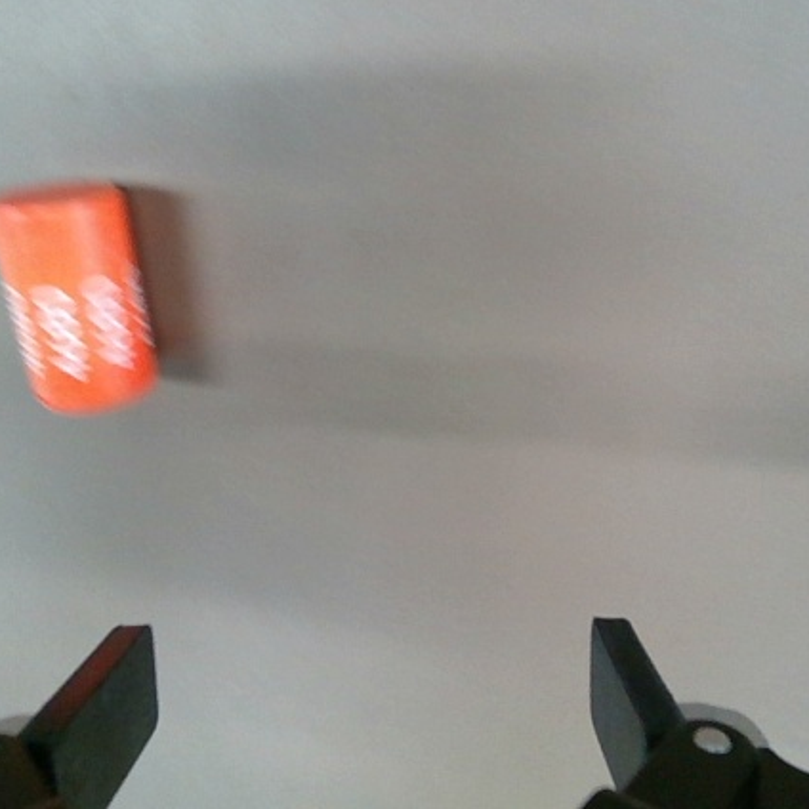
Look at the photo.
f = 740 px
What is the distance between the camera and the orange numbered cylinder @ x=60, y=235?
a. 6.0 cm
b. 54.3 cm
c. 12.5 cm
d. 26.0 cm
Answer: d
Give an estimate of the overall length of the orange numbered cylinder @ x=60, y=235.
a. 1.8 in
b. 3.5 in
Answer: b
